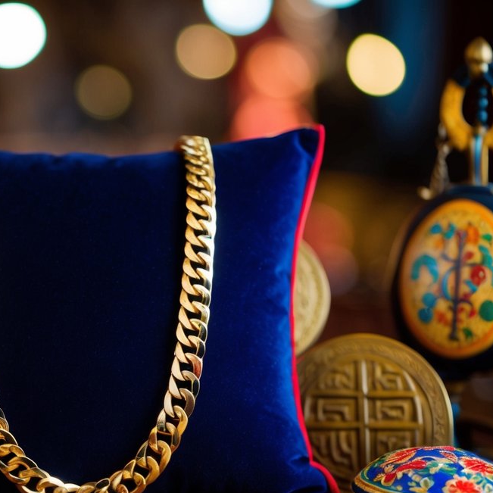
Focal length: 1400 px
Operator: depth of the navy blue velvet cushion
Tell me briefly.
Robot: Roughly 608 millimeters.
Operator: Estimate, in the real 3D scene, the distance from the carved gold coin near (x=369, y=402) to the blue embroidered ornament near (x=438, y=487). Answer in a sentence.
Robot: That's roughly 93 millimeters.
